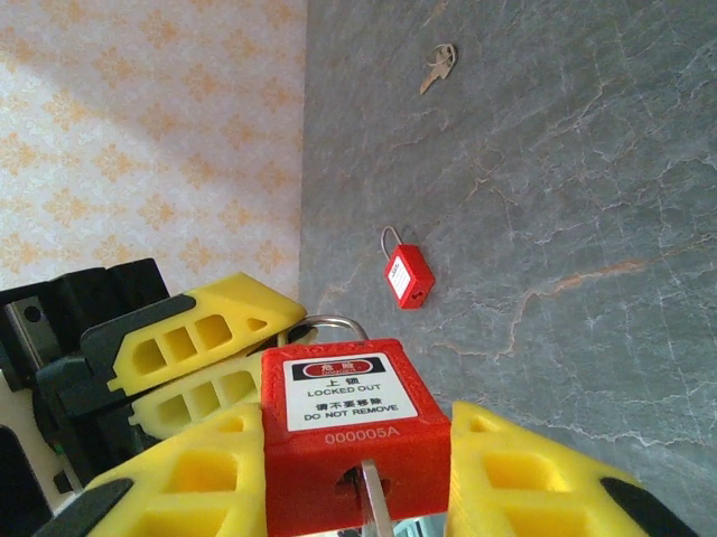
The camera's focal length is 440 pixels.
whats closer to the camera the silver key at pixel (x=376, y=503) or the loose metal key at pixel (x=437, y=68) Comparing how far the silver key at pixel (x=376, y=503) and the loose metal key at pixel (x=437, y=68) are from the camera, the nearer is the silver key.
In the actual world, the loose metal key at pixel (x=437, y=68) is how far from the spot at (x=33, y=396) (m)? Going straight from the loose metal key at pixel (x=437, y=68) to the spot at (x=33, y=396) covers 0.349 metres.
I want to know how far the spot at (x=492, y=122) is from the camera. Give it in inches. The spot at (x=492, y=122) appears at a camera distance of 12.1 inches.
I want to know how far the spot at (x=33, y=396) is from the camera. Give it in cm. The spot at (x=33, y=396) sits 16.0 centimetres from the camera.
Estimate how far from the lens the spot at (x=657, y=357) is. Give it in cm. Along the camera's viewing axis, the spot at (x=657, y=357) is 20.5 centimetres out.
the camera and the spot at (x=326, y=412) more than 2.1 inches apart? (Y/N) Y.
